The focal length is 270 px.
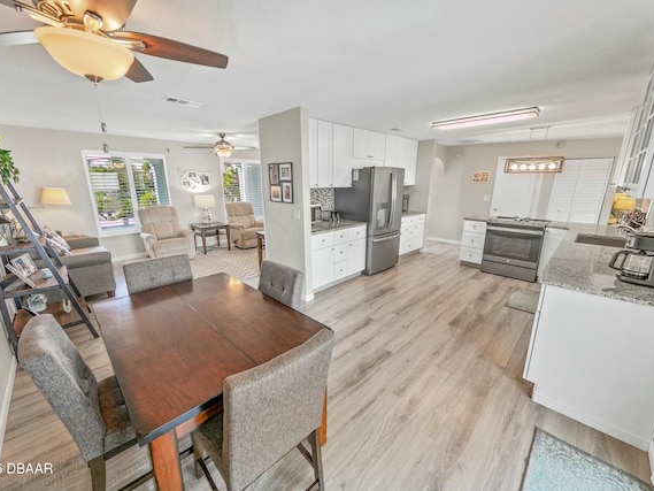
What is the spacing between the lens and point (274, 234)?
3879mm

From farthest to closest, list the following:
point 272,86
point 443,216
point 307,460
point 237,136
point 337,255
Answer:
point 443,216 > point 237,136 > point 337,255 > point 272,86 > point 307,460

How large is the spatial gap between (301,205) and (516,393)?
270 centimetres

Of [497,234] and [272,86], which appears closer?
[272,86]

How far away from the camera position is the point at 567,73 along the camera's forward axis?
2073 millimetres

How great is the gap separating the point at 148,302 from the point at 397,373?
195 cm

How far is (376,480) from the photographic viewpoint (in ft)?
4.69

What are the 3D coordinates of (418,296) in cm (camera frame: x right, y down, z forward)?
(128, 70, 369)

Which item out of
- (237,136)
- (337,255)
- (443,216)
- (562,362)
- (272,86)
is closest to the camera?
(562,362)

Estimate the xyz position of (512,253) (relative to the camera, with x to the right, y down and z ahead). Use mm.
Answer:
(2980, 130, 4281)

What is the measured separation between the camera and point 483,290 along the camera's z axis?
388 centimetres

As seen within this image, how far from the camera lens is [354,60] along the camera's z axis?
73.2 inches

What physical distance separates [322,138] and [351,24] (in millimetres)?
2326

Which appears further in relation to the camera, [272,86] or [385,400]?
[272,86]

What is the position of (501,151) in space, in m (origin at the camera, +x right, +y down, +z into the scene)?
(3.69, -1.99, 5.61)

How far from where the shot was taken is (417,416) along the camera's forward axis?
71.4 inches

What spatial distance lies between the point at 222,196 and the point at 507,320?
6.17 metres

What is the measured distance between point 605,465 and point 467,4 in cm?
255

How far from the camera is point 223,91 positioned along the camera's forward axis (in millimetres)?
2468

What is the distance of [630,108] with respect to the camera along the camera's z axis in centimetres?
295

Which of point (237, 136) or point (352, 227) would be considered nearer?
point (352, 227)

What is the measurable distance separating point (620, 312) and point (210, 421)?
7.57ft

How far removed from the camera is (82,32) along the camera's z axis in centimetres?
105
